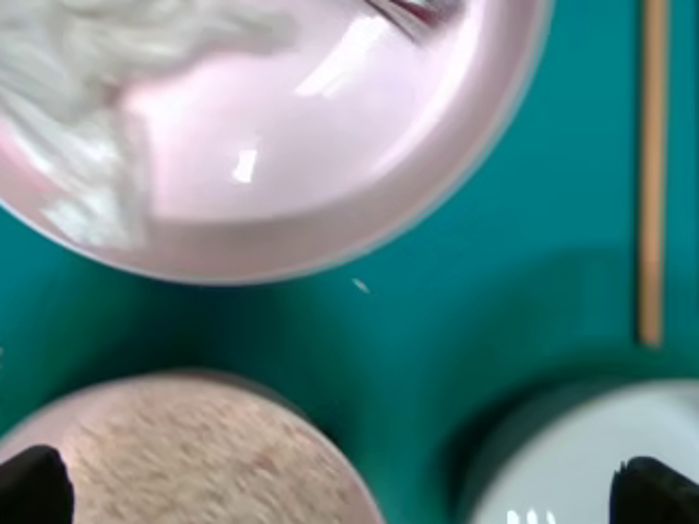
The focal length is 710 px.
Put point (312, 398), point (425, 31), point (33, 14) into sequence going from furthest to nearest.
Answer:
point (312, 398) → point (425, 31) → point (33, 14)

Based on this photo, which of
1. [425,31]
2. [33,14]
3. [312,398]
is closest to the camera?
[33,14]

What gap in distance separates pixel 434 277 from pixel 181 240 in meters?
0.08

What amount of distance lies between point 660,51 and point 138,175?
164 mm

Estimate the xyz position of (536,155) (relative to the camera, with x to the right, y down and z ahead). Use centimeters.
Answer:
(5.9, -3.4, 22.5)

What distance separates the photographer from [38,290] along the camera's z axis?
0.722ft

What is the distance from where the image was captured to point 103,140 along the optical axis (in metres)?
0.19

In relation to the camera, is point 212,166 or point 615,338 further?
point 615,338

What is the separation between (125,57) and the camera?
0.19 metres

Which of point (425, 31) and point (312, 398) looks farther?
point (312, 398)

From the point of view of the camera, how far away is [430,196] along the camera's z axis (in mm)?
205

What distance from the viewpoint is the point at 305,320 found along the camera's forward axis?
0.745 feet

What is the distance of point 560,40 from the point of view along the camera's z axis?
0.719ft

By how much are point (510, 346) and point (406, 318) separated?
0.04m

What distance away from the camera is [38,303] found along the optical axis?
0.22 m

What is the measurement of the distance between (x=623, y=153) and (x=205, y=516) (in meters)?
0.17

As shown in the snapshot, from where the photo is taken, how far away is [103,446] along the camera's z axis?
21.9cm

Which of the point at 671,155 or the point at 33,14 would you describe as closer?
the point at 33,14

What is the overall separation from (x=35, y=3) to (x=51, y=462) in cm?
13.0

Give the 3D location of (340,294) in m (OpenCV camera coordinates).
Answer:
(-0.003, 0.010, 0.227)

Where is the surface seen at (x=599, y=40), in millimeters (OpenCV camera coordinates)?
(79, -70, 220)

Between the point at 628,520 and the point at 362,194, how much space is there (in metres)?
0.14

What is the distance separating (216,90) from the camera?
0.21 m
